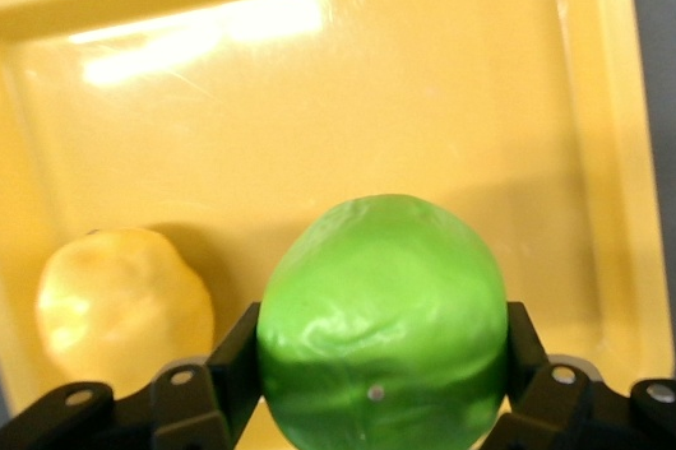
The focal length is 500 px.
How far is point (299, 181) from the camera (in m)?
0.257
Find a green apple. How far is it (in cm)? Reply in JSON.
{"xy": [384, 315], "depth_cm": 11.4}
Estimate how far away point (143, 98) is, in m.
0.253
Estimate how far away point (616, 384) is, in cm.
24.9
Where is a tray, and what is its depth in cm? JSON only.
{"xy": [429, 41], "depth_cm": 24.4}
